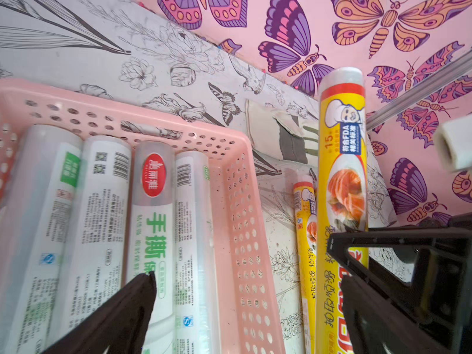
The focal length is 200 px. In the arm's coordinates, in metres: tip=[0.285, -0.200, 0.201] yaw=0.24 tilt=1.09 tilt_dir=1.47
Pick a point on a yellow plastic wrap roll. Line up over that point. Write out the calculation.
Yellow plastic wrap roll: at (342, 172)
Where the gripper would land: (173, 291)
Gap right in the image ≈ 0.078 m
Gap up in the image ≈ 0.075 m
Image right, in the arm's axes = (cos(yaw), sin(yaw)) = (cos(0.24), sin(0.24)) = (0.971, 0.238)
Image up, in the arm's axes = (-sin(yaw), cos(yaw)) = (-0.238, 0.971)
Move = gap right × image right + gap up × image up = 0.078 × (0.971, 0.238) + 0.075 × (-0.238, 0.971) = (0.058, 0.091) m
New position = tip + move = (0.285, -0.200) + (0.058, 0.091) = (0.343, -0.109) m
Length of the move = √(0.058² + 0.091²) = 0.108 m
Lined up before the move (within 0.02 m)? 0.108 ≥ 0.02, so no
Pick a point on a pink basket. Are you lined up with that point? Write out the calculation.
Pink basket: at (238, 184)
Where the gripper would land: (173, 291)
Gap right in the image ≈ 0.070 m
Gap up in the image ≈ 0.130 m
Image right, in the arm's axes = (cos(yaw), sin(yaw)) = (cos(0.24), sin(0.24)) = (0.971, 0.238)
Image up, in the arm's axes = (-sin(yaw), cos(yaw)) = (-0.238, 0.971)
Move = gap right × image right + gap up × image up = 0.070 × (0.971, 0.238) + 0.130 × (-0.238, 0.971) = (0.037, 0.143) m
New position = tip + move = (0.285, -0.200) + (0.037, 0.143) = (0.322, -0.057) m
Length of the move = √(0.037² + 0.143²) = 0.148 m
Lined up (within 0.02 m)? 0.148 ≥ 0.02, so no
